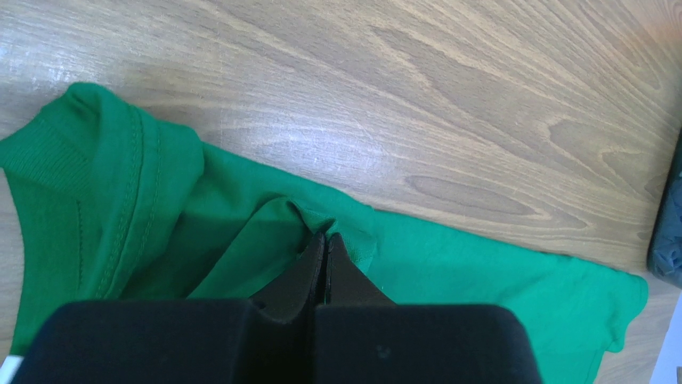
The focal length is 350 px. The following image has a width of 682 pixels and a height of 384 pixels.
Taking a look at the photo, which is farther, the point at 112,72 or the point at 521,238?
the point at 521,238

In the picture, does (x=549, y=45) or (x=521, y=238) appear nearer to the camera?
(x=549, y=45)

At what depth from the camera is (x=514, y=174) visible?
10.80 inches

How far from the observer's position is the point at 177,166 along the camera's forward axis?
12.8cm

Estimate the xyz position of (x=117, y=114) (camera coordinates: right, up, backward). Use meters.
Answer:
(-0.074, 0.027, -0.113)

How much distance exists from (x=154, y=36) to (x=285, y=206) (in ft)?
0.286

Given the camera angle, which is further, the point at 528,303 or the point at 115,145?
the point at 528,303

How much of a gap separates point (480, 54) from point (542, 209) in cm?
15.8

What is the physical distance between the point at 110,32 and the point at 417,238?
0.613ft

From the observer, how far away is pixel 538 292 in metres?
0.319

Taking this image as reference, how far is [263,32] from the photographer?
0.154m

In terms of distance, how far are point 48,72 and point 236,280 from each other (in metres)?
0.107

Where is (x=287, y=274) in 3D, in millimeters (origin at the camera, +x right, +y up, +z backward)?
(-15, -22, -96)

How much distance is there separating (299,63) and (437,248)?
148mm

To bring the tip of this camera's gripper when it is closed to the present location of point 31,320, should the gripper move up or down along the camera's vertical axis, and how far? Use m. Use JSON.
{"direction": "down", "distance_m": 0.027}

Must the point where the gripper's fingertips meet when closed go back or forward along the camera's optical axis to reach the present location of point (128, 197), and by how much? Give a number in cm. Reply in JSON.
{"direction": "back", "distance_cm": 3.3}

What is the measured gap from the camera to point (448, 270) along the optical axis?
245 millimetres

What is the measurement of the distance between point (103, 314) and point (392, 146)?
185 mm

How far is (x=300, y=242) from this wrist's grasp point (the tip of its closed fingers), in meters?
0.031

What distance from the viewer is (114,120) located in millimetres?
112

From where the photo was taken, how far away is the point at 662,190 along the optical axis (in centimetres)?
45.1

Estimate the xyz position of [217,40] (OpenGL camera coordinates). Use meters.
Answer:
(-0.053, 0.066, -0.145)

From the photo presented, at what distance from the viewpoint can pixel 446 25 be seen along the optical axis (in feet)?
0.681

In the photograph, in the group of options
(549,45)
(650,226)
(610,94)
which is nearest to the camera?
(549,45)

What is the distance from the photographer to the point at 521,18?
24.1 centimetres

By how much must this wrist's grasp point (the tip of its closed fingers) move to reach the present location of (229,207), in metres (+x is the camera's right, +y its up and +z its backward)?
(-0.045, 0.014, -0.004)

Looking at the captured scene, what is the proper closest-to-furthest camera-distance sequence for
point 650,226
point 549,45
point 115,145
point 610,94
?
1. point 115,145
2. point 549,45
3. point 610,94
4. point 650,226
